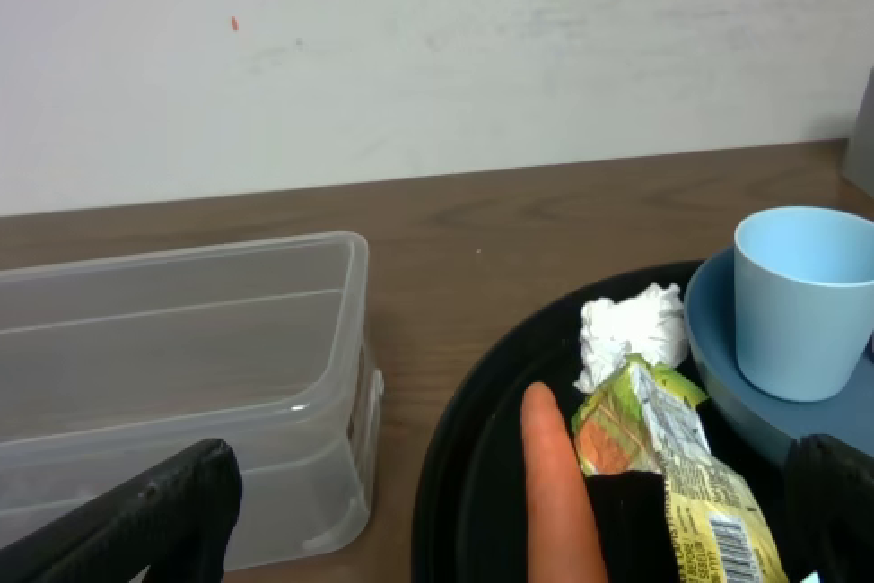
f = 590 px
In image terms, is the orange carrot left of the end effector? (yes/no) No.
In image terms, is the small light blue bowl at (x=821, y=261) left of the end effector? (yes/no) No.
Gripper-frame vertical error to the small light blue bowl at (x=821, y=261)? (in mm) Down: 65 mm.
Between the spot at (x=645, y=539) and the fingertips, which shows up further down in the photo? The spot at (x=645, y=539).
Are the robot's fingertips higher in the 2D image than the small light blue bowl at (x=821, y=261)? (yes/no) No.
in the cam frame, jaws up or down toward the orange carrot Down.
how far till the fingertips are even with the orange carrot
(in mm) 83 mm.
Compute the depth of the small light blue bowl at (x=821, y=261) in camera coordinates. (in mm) 312 mm.
